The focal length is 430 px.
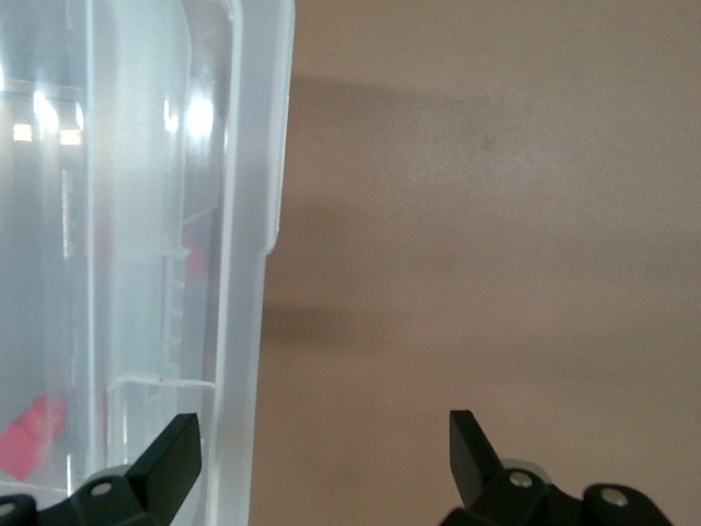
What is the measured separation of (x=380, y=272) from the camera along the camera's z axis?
31.5 centimetres

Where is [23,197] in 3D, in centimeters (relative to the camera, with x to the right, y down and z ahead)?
(-21.0, -4.3, 26.8)

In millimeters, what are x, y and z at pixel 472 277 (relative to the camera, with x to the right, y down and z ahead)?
(89, 10, 318)

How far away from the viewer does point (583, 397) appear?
33.9 cm

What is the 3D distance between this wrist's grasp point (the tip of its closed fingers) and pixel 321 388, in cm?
17.4

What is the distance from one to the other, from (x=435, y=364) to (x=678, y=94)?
0.259 metres

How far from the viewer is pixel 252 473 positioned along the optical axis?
34.6 cm

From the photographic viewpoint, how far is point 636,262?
0.318 metres

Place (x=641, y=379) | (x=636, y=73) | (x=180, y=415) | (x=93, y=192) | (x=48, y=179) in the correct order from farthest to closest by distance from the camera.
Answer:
1. (x=641, y=379)
2. (x=636, y=73)
3. (x=48, y=179)
4. (x=93, y=192)
5. (x=180, y=415)

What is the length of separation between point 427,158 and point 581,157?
11.1cm

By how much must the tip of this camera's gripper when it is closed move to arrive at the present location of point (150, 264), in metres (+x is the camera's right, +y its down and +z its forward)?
(-0.112, -0.060, 0.093)

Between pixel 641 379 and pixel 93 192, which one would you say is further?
pixel 641 379

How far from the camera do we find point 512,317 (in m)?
0.325

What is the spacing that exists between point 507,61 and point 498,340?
0.661 ft

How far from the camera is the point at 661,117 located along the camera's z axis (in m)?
0.298

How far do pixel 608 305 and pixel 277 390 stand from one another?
265 mm

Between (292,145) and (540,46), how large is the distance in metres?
0.182

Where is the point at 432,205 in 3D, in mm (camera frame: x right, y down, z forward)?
(57, -43, 307)

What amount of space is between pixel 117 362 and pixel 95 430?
0.041 m

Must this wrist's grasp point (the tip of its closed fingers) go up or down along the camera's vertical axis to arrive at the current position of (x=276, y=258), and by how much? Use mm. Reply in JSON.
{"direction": "up", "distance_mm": 65}

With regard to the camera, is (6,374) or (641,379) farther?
(641,379)

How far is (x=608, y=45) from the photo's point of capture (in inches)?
11.32

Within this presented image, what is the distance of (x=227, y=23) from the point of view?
0.243 meters

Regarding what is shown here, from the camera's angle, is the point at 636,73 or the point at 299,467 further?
the point at 299,467

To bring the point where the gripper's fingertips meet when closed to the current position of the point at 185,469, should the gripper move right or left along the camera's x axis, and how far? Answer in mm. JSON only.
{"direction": "left", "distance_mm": 44}

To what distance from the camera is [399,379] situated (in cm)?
33.3

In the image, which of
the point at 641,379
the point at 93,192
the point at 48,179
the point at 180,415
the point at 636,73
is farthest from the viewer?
the point at 641,379
